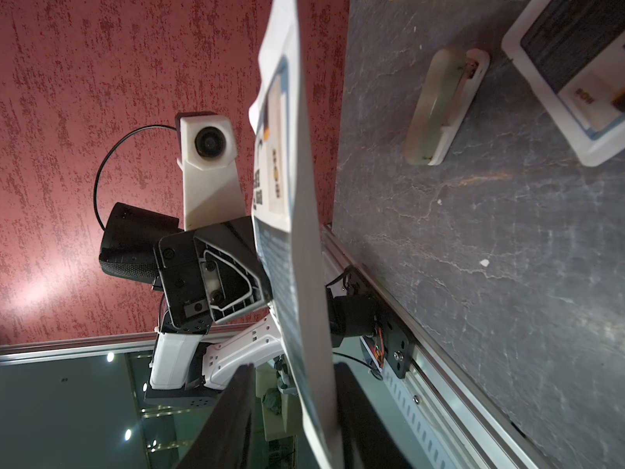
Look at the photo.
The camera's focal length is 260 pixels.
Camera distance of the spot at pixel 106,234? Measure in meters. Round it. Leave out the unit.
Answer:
0.22
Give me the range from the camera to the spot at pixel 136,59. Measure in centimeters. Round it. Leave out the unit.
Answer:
50
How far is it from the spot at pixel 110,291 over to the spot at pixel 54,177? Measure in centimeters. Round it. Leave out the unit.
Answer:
28
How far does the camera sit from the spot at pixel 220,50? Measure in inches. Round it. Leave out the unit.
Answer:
21
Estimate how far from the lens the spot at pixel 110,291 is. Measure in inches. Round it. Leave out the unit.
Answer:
25
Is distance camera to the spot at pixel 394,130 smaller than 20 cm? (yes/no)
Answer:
no
